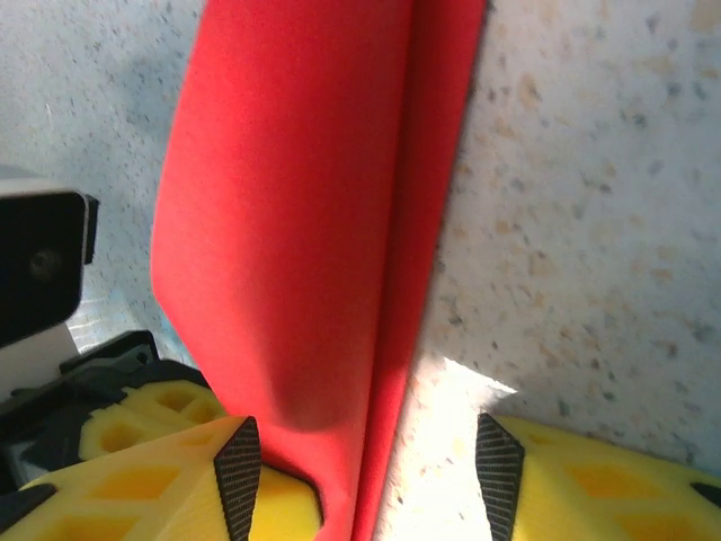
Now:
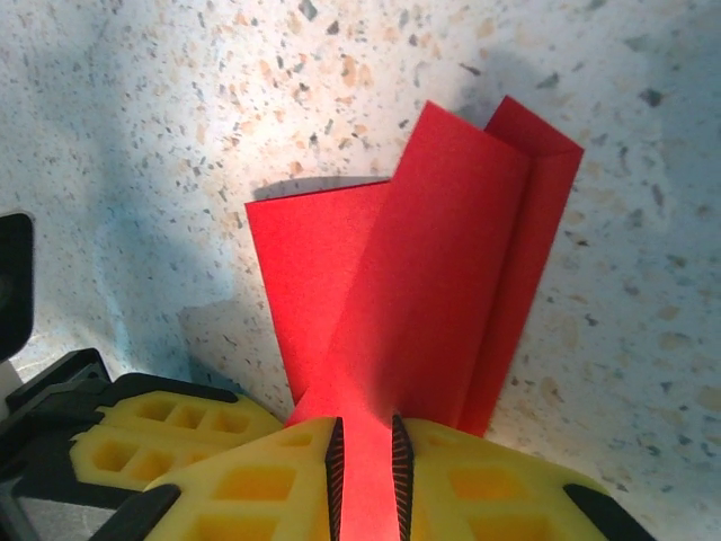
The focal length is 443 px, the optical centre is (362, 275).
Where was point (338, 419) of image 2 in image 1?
on the gripper
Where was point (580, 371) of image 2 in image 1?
[559, 49]
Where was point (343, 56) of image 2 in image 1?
out of view
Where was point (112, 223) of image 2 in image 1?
[141, 91]
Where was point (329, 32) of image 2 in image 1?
out of view
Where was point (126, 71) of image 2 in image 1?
out of view
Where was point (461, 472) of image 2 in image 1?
on the gripper
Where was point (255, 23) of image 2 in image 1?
out of view
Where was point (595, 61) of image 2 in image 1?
out of view
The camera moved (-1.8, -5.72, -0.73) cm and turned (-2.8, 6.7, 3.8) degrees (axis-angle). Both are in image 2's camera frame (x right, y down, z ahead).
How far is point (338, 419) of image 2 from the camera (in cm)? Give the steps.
In image 1: it moves with the camera, so can't triangulate
Depth ≈ 8.8 cm
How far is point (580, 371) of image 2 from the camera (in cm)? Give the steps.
In image 1: (559, 49)
Lens distortion: small
Without the rotation = (559, 49) rotated by (2.8, -6.7, -3.8) degrees = (489, 20)
Parallax in y = 20 - 371 = -351 px
Pixels from centre = 20 - 275 = -255 px
Depth = (focal length · move down - pixels from centre · move ahead) / parallax = (443 · (-5.72) - (-255) · (-0.73)) / (-351) = (-2533.96 - 186.15) / (-351) = -2720.11 / (-351) = 7.7 cm
